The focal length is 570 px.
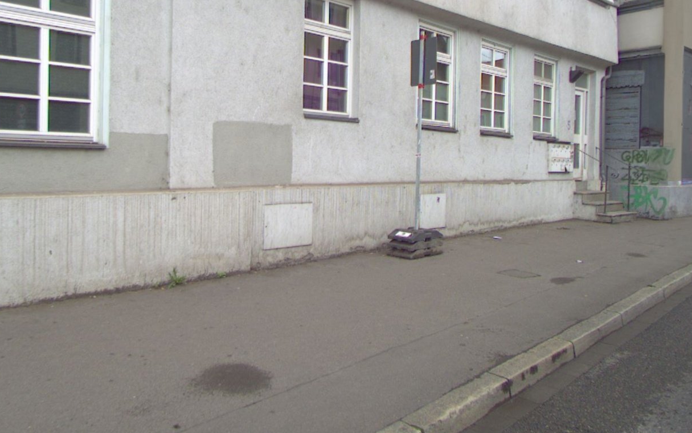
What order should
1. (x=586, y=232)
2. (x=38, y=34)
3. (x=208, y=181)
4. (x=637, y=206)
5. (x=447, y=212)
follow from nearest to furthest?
(x=38, y=34), (x=208, y=181), (x=447, y=212), (x=586, y=232), (x=637, y=206)

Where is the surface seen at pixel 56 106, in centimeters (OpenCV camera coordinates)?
(-273, -99, 495)

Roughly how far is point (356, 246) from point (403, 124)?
81.4 inches

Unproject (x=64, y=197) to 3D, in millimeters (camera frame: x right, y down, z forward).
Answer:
(-2567, -155, 4853)

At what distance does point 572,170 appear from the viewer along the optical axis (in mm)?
13481

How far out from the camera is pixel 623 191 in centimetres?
1536

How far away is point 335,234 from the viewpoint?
766cm

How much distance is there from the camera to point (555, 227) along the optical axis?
37.7 feet

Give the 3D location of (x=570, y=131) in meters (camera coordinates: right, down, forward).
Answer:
(4.88, -1.84, 13.30)

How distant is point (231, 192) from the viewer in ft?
20.5

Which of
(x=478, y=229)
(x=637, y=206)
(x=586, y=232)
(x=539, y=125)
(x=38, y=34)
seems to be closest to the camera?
(x=38, y=34)

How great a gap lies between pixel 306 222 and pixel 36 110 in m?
3.48

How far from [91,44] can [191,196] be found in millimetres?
1801

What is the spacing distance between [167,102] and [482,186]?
20.9ft

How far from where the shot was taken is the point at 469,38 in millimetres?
10097

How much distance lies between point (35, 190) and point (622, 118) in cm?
1443

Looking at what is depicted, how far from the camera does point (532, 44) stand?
38.7 ft

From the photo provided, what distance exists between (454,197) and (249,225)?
446 cm

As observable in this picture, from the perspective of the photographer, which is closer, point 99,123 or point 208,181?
point 99,123

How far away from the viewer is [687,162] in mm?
15295

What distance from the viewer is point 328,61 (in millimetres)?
7736

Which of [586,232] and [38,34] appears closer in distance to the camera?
[38,34]

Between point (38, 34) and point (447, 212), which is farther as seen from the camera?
point (447, 212)
